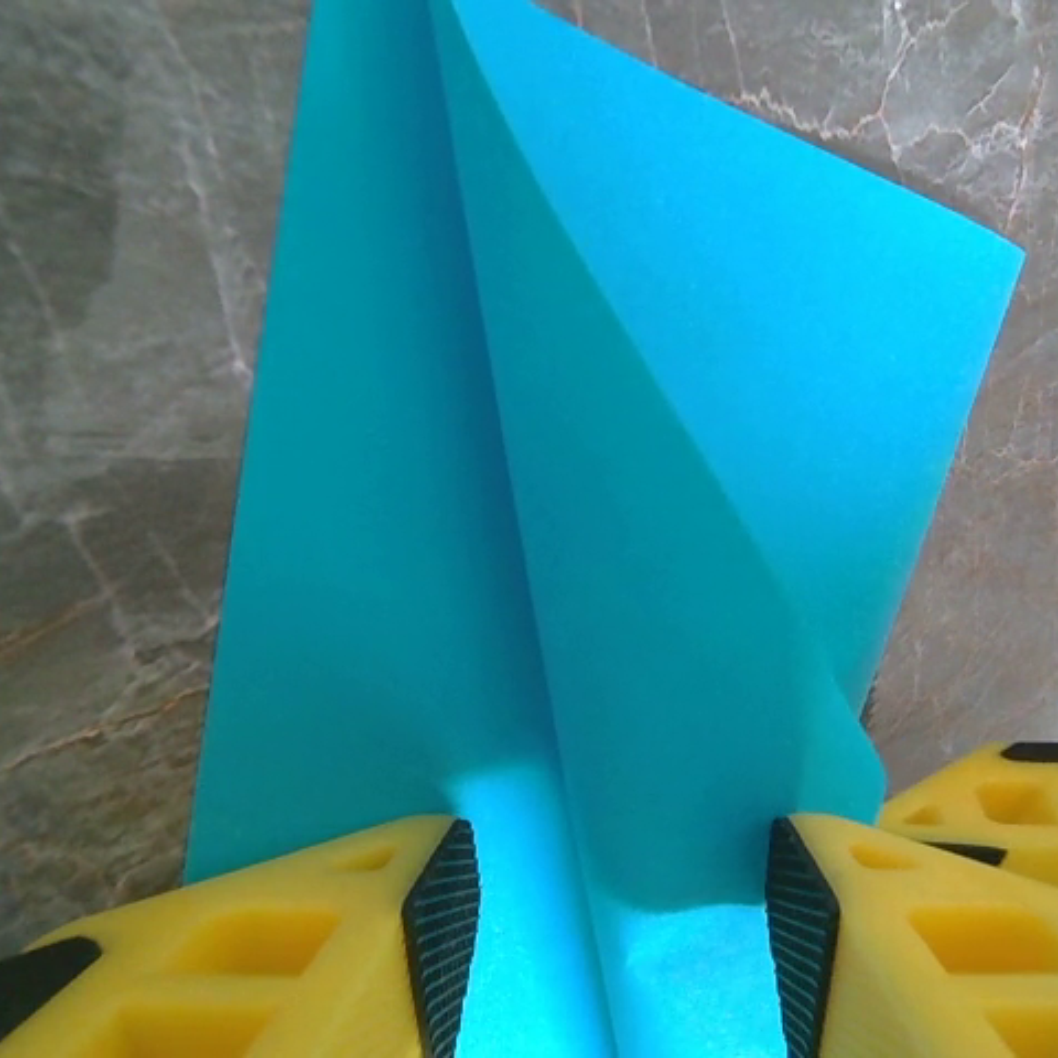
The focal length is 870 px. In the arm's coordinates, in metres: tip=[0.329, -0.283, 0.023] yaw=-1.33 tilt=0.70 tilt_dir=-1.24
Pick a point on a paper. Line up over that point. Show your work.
Paper: at (622, 364)
Where the gripper would land: (597, 833)
Offset right in the image ≈ 0.007 m
Offset up in the image ≈ 0.051 m
Image right, in the arm's axes = (cos(yaw), sin(yaw)) = (cos(-1.33), sin(-1.33)) = (0.238, -0.971)
Image up, in the arm's axes = (-sin(yaw), cos(yaw)) = (0.971, 0.238)
Move = offset right · image right + offset up · image up = 0.007 · (0.238, -0.971) + 0.051 · (0.971, 0.238) = (0.051, 0.005) m
Goal = tip + move = (0.329, -0.283) + (0.051, 0.005) = (0.380, -0.278) m
Length of the move = √(0.051² + 0.005²) = 0.051 m
Lined up to begin with (within 0.02 m)? 0.051 ≥ 0.02, so no
